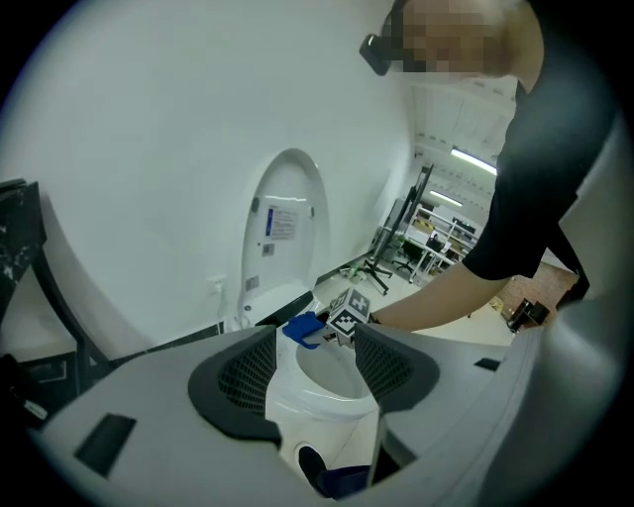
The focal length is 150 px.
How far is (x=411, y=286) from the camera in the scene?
3176 mm

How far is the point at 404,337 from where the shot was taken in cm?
6.6

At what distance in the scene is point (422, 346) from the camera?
54 millimetres

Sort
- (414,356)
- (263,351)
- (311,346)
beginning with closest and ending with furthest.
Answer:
(414,356) → (263,351) → (311,346)

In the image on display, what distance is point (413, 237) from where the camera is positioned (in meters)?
3.60

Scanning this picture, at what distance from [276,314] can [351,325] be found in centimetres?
30.0

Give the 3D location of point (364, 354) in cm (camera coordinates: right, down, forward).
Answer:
(3.0, 6.5, 8.4)

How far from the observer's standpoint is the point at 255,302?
484 millimetres

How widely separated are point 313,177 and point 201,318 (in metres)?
0.92

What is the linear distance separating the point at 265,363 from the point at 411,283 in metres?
4.07

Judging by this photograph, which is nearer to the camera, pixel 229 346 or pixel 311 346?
pixel 229 346

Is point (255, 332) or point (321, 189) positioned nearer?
point (255, 332)

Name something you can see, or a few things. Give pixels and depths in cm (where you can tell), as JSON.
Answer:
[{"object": "bowl", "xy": [333, 371]}, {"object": "cloth", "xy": [302, 328], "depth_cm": 40.2}]

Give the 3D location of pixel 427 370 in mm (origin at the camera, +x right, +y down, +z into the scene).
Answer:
(40, 44, 39)

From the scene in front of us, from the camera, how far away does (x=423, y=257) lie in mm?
3562

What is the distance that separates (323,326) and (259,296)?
0.855 ft

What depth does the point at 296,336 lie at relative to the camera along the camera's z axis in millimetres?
405

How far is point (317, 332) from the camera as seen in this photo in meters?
0.38
